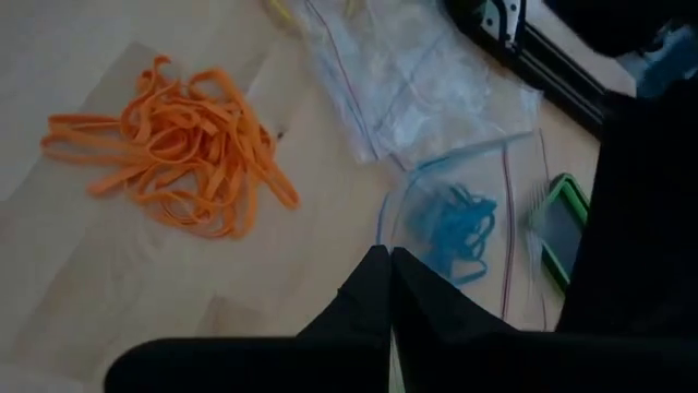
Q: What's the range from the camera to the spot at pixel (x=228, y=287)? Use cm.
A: approximately 24.5 centimetres
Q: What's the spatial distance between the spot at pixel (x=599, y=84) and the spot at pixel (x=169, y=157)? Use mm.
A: approximately 553 millimetres
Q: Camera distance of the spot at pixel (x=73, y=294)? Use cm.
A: approximately 20.6 centimetres
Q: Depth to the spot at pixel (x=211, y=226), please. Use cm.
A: approximately 24.8 centimetres
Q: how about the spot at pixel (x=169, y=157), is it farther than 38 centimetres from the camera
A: no
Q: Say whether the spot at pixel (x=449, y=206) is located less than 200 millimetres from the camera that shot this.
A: no
